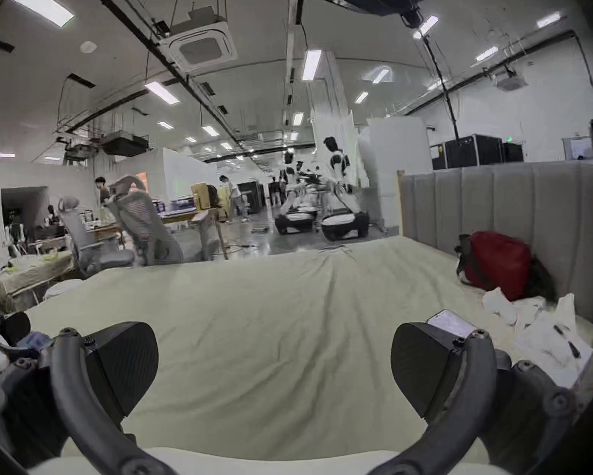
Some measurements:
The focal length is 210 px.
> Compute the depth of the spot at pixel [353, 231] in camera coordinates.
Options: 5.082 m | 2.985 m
2.985 m
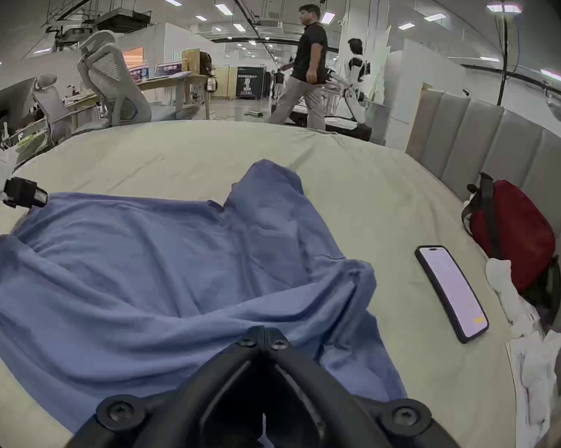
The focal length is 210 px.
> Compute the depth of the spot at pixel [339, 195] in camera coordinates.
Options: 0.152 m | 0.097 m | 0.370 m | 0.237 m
0.370 m
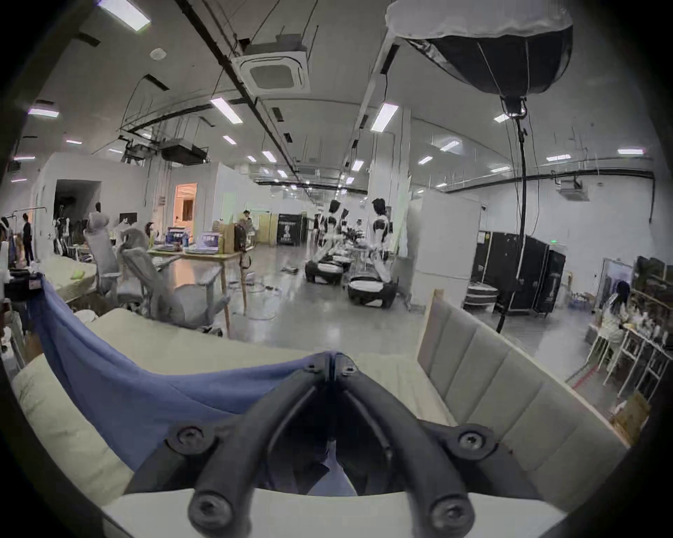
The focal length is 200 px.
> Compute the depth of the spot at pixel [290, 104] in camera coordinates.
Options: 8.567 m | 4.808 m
4.808 m
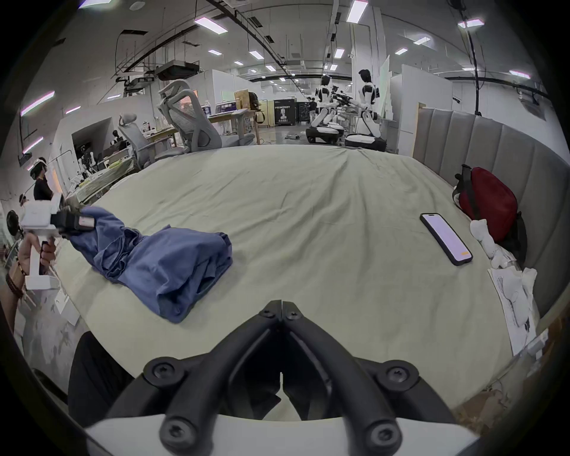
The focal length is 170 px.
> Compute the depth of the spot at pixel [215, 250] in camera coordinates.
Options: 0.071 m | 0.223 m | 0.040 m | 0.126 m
0.223 m
